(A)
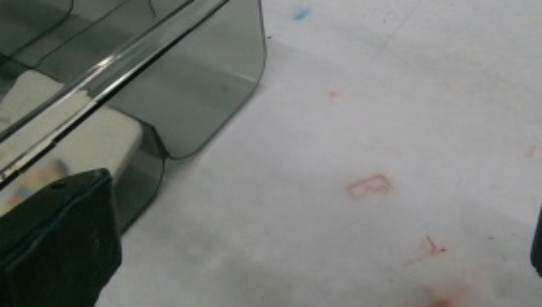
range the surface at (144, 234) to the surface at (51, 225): 7.1 cm
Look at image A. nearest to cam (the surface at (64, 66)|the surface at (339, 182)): The surface at (339, 182)
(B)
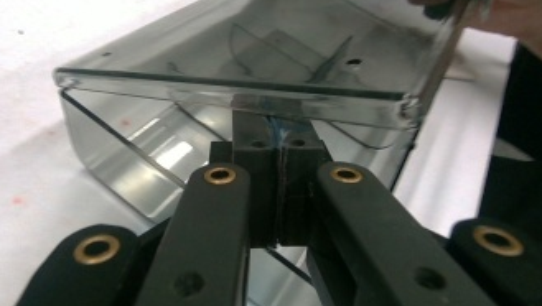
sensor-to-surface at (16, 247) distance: 13.1 cm
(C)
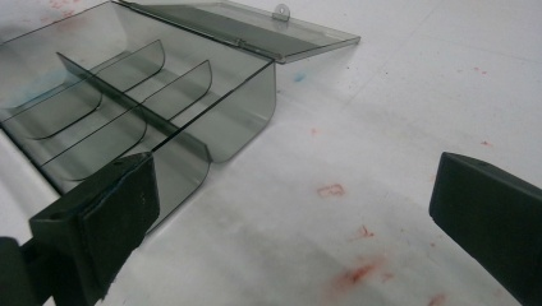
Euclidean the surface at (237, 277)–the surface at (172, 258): 3.3 cm
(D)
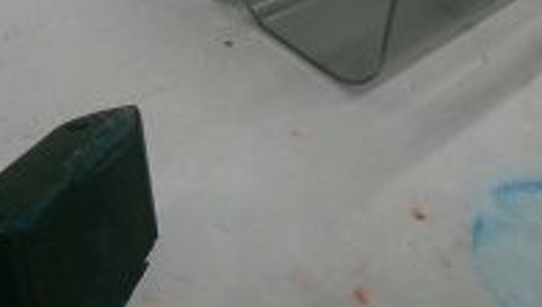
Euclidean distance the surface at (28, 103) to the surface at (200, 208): 6.0 cm
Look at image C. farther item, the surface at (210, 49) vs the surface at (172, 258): The surface at (210, 49)
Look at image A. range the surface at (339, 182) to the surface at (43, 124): 8.9 cm
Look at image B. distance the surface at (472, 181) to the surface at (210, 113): 16.8 cm
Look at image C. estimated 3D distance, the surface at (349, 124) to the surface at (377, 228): 7.4 cm
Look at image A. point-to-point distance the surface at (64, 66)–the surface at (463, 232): 17.6 cm
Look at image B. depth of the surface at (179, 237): 6.0 cm
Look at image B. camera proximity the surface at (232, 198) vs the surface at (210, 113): The surface at (232, 198)
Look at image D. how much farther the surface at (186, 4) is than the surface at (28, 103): 3.8 cm
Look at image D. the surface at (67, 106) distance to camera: 17.4 cm
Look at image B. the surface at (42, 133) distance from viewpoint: 16.3 cm
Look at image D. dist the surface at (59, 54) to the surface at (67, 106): 2.4 cm
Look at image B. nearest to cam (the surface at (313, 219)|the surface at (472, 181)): The surface at (313, 219)
